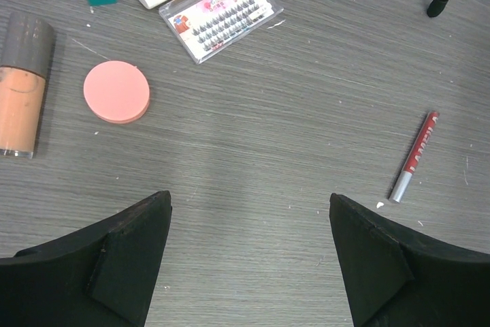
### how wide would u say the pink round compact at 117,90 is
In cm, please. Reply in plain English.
About 5.4cm, judging by the image.

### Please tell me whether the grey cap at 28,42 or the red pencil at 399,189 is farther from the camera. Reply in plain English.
The red pencil is the farther one.

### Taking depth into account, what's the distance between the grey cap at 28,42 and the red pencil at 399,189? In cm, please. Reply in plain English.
Somewhere around 39.3cm.

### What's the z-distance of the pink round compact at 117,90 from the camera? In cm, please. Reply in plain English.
26.1cm or so.

